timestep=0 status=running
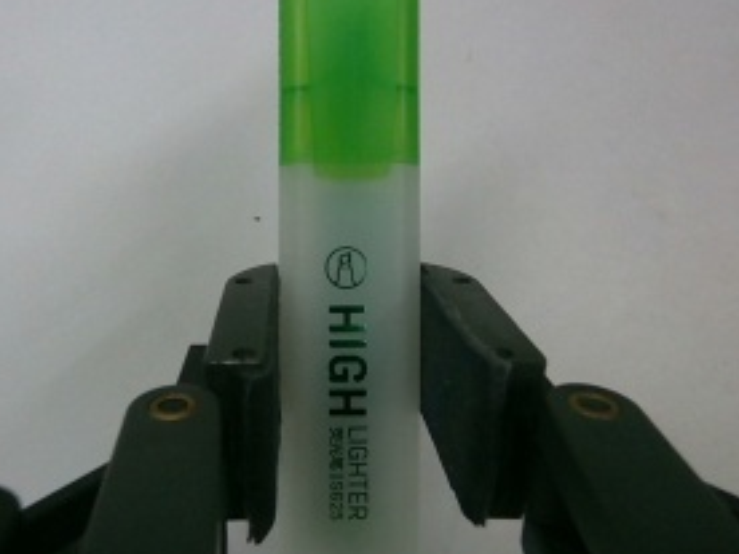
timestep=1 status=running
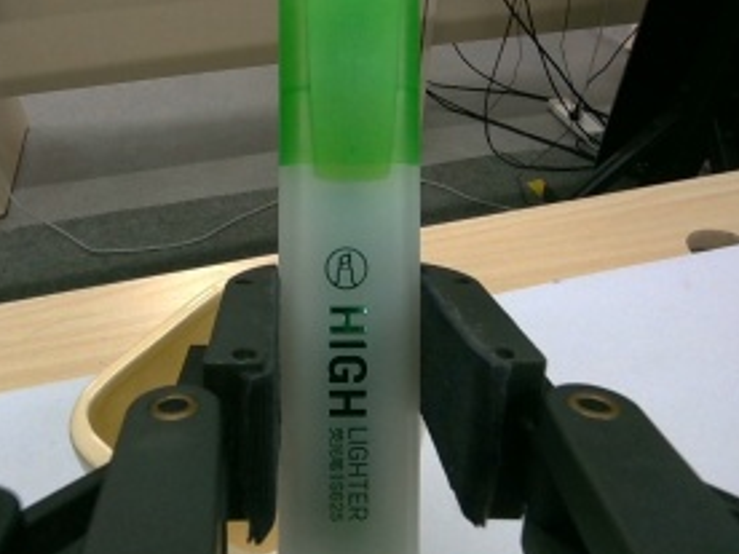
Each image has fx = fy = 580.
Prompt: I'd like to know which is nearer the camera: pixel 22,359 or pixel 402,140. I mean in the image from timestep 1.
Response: pixel 402,140

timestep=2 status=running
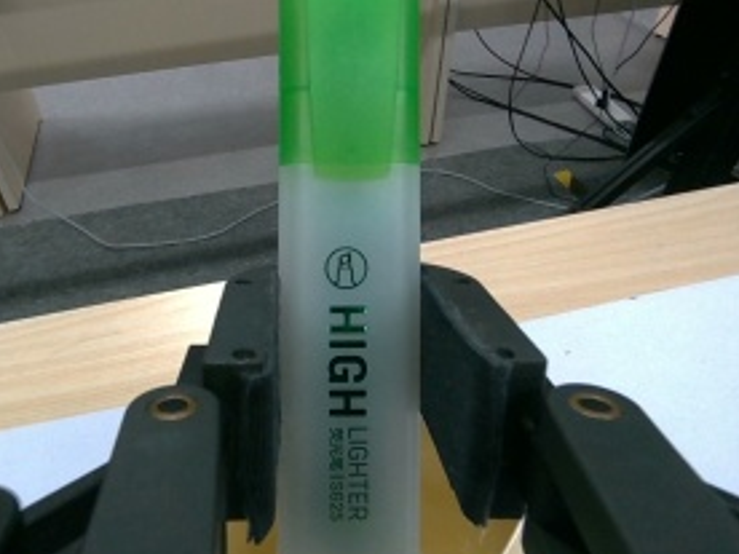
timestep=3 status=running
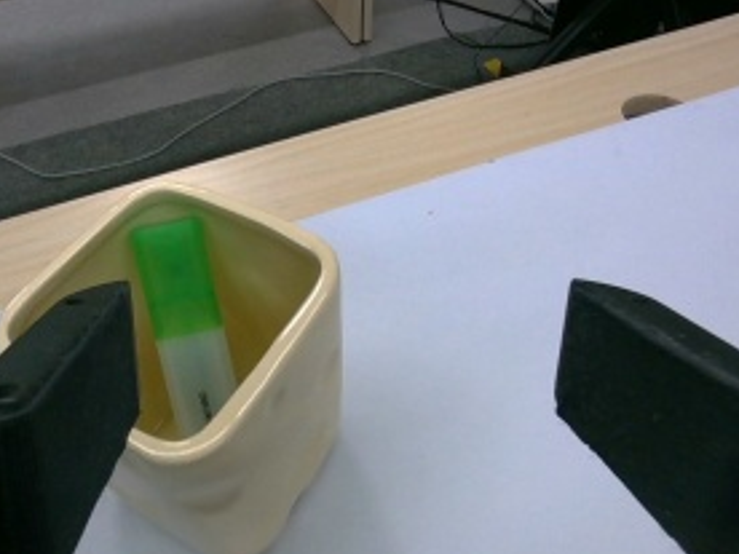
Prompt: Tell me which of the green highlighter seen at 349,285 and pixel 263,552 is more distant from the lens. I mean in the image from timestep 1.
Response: pixel 263,552

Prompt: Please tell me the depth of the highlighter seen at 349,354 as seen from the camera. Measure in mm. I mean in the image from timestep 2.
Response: 90

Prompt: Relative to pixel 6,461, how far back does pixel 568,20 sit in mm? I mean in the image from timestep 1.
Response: 1351

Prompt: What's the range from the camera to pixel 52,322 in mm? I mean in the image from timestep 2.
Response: 334

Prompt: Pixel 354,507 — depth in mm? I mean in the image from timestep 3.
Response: 239

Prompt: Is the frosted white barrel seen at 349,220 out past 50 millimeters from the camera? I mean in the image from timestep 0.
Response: yes

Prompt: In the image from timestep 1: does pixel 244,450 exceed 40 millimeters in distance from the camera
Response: yes

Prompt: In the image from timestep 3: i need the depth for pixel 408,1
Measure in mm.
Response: 1896

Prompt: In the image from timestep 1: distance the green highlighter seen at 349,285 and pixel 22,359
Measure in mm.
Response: 319

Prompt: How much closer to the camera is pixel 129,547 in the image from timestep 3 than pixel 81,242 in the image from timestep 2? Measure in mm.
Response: 1166

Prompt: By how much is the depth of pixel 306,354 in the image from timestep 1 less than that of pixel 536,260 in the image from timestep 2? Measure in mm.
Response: 305

